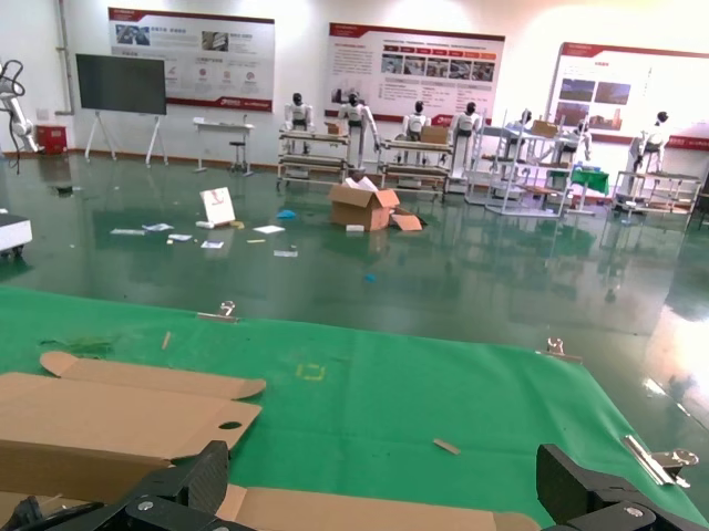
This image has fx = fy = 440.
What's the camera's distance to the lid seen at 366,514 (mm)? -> 403mm from the camera.
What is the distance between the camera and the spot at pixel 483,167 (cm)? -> It's roughly 572.1cm from the lens.
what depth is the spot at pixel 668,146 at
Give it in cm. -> Somewhere near 526.7cm.
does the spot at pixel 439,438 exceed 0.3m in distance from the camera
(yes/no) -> Yes
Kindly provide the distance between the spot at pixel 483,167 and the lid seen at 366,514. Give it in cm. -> 578.8cm
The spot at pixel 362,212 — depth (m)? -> I'd say 4.238m.
